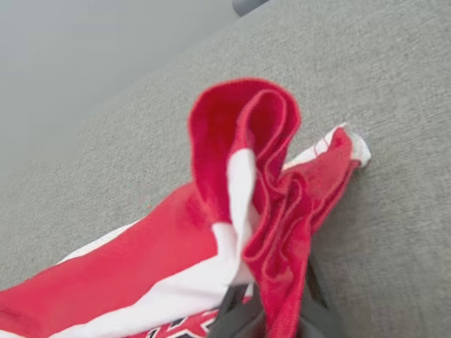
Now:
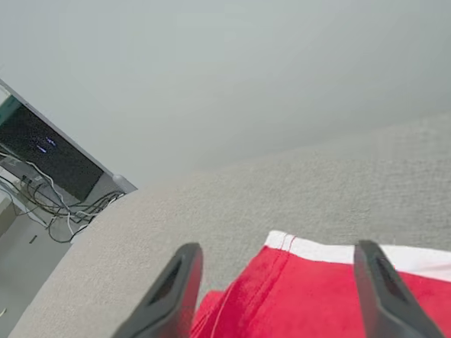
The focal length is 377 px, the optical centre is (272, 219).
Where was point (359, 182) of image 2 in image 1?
[66, 165]
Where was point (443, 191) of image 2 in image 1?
[109, 157]
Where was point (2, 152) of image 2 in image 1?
out of view
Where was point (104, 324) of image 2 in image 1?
out of view
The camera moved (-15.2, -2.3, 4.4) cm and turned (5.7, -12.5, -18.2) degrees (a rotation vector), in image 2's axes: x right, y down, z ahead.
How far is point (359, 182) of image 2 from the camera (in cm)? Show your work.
Match in image 1: (66, 165)
Lens distortion: small
With the camera's turn undone = (66, 165) rotated by (-5.7, 12.5, 18.2) degrees = (182, 162)
Parallax in x = 182 - 359 = -177 px
Pixels from centre = 182 - 272 = -90 px
Depth = (focal length · move right - pixels from centre · move ahead) / parallax = (377 · (-15.2) - (-90) · 4.4) / (-177) = (-5730.4 - (-396)) / (-177) = -5334.4 / (-177) = 30.1 cm
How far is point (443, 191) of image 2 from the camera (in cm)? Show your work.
Match in image 1: (109, 157)
Lens distortion: small
With the camera's turn undone = (109, 157) rotated by (-5.7, 12.5, 18.2) degrees = (219, 165)
Parallax in x = 219 - 443 = -224 px
Pixels from centre = 219 - 272 = -53 px
Depth = (focal length · move right - pixels from centre · move ahead) / parallax = (377 · (-15.2) - (-53) · 4.4) / (-224) = (-5730.4 - (-233.2)) / (-224) = -5497.2 / (-224) = 24.5 cm
